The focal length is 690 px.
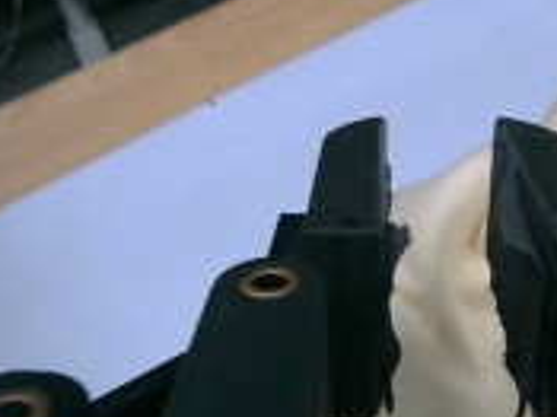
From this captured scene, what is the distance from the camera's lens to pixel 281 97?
11.25 inches

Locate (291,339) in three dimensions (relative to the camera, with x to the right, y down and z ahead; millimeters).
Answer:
(1, 13, 69)

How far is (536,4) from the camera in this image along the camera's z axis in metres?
0.286

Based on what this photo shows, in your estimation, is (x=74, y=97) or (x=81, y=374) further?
(x=74, y=97)

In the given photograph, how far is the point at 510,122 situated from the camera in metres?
0.111

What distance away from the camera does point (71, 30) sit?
161.2 cm

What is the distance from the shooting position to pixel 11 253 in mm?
265

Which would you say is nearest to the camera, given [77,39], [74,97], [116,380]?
[116,380]

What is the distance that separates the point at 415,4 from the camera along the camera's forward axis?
30.7 cm

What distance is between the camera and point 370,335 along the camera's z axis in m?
0.086

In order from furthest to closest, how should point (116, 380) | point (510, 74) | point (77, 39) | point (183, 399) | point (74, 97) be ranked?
point (77, 39) → point (74, 97) → point (510, 74) → point (116, 380) → point (183, 399)

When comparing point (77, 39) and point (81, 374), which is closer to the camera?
point (81, 374)

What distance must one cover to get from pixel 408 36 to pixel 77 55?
1.389 metres

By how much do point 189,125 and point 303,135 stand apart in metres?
0.050

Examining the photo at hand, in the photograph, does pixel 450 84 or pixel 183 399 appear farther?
pixel 450 84

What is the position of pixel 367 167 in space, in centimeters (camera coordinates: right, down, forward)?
(1.3, -0.6, 9.9)

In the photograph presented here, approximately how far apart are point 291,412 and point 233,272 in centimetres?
2.4

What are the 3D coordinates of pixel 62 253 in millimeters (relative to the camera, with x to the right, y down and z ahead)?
(-74, 16, 258)

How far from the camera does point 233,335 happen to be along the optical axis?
0.070 m

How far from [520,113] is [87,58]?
1.422 m

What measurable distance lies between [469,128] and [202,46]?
16.5 centimetres

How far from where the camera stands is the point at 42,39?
5.454 feet

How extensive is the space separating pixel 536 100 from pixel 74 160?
0.200m
